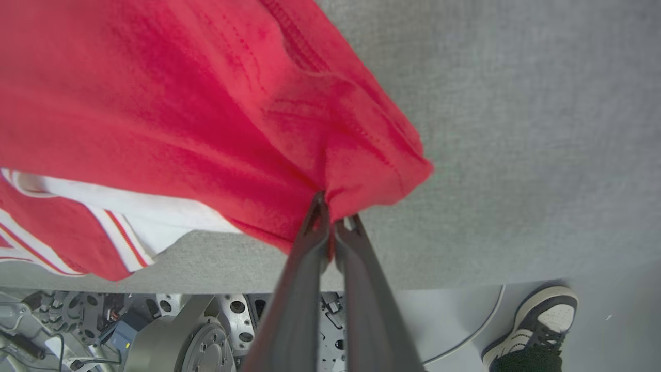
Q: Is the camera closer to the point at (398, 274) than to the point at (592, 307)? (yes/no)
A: Yes
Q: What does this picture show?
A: A gripper is pinching the edge of a red garment with white striped trim on a grey surface, with robotic equipment and someone's shoe visible below.
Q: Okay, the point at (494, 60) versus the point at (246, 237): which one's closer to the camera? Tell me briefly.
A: The point at (494, 60), I think.
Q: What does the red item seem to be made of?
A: It seems to be made of soft, stitched fabric.
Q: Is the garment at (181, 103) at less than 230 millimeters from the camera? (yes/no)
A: Yes
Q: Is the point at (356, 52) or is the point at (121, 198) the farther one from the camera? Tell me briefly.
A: Looks like the point at (121, 198).
